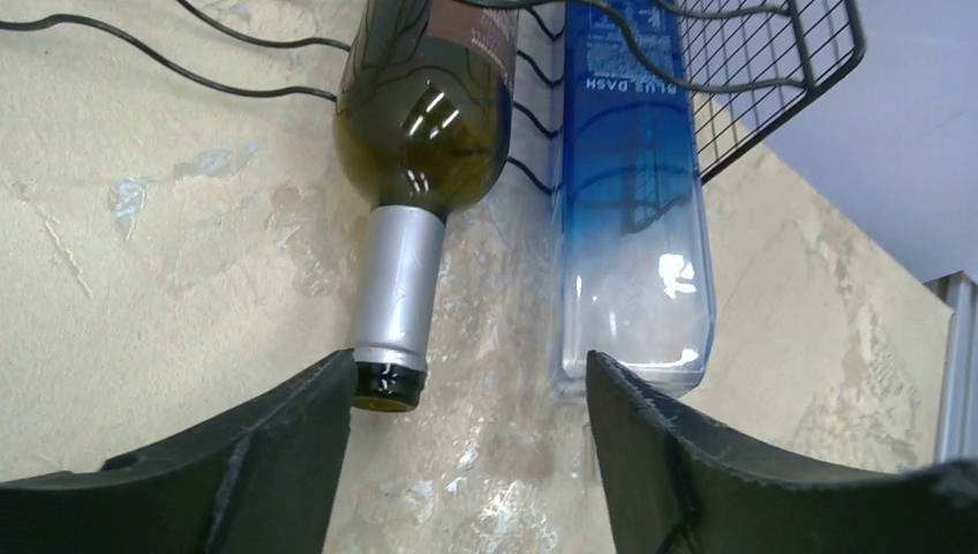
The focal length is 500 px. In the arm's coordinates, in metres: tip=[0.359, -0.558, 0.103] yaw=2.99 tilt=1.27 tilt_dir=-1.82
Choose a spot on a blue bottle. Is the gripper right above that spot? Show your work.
Blue bottle: at (637, 308)
Where the gripper would land: (417, 407)
Offset right in the picture ~ 0.068 m
Offset up in the picture ~ 0.030 m
Picture right, in the arm's axes = (cos(yaw), sin(yaw)) = (cos(2.99), sin(2.99)) = (-0.989, 0.151)
Picture up, in the arm's axes = (-sin(yaw), cos(yaw)) = (-0.151, -0.989)
Move = offset right * picture right + offset up * picture up = 0.068 * (-0.989, 0.151) + 0.030 * (-0.151, -0.989) = (-0.072, -0.019) m
Goal = tip + move = (0.359, -0.558) + (-0.072, -0.019) = (0.287, -0.577) m
Length of the move = sqrt((-0.072)**2 + (-0.019)**2) = 0.074 m
Lined up (within 0.02 m)? 0.074 >= 0.02, so no
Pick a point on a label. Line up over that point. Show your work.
Label: at (476, 28)
Where the gripper would land: (417, 407)
Offset right in the picture ~ -0.002 m
Offset up in the picture ~ 0.135 m
Picture right, in the arm's axes = (cos(yaw), sin(yaw)) = (cos(2.99), sin(2.99)) = (-0.989, 0.151)
Picture up, in the arm's axes = (-sin(yaw), cos(yaw)) = (-0.151, -0.989)
Move = offset right * picture right + offset up * picture up = -0.002 * (-0.989, 0.151) + 0.135 * (-0.151, -0.989) = (-0.018, -0.134) m
Goal = tip + move = (0.359, -0.558) + (-0.018, -0.134) = (0.341, -0.692) m
Length of the move = sqrt((-0.018)**2 + (-0.134)**2) = 0.135 m
Lined up to begin with (within 0.02 m)? 0.135 >= 0.02, so no
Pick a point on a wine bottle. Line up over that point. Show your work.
Wine bottle: at (422, 118)
Where the gripper would land: (417, 407)
Offset right in the picture ~ -0.020 m
Offset up in the picture ~ 0.089 m
Picture right, in the arm's axes = (cos(yaw), sin(yaw)) = (cos(2.99), sin(2.99)) = (-0.989, 0.151)
Picture up, in the arm's axes = (-sin(yaw), cos(yaw)) = (-0.151, -0.989)
Move = offset right * picture right + offset up * picture up = -0.020 * (-0.989, 0.151) + 0.089 * (-0.151, -0.989) = (0.006, -0.091) m
Goal = tip + move = (0.359, -0.558) + (0.006, -0.091) = (0.365, -0.649) m
Length of the move = sqrt(0.006**2 + (-0.091)**2) = 0.091 m
Lined up to begin with (within 0.02 m)? 0.091 >= 0.02, so no
